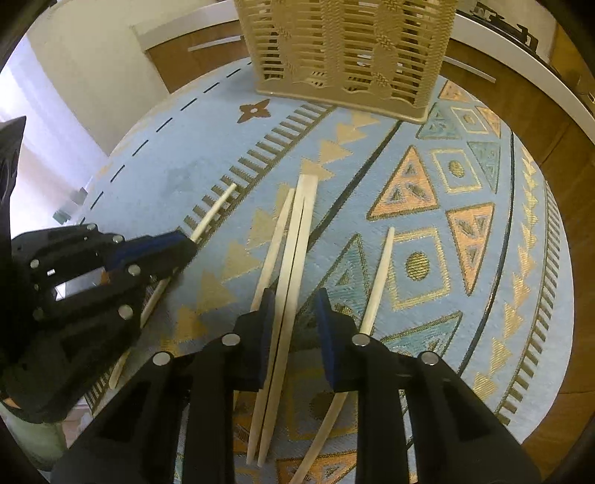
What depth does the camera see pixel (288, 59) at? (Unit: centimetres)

16.3 centimetres

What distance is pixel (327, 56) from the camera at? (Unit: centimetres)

14.8 centimetres

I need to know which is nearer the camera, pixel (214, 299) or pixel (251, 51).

pixel (214, 299)

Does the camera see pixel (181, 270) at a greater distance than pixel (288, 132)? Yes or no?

no

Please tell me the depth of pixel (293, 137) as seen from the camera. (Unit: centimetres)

18.1 centimetres

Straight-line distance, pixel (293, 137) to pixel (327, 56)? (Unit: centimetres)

8.4 centimetres

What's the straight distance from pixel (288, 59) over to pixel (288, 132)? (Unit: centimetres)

7.8 centimetres

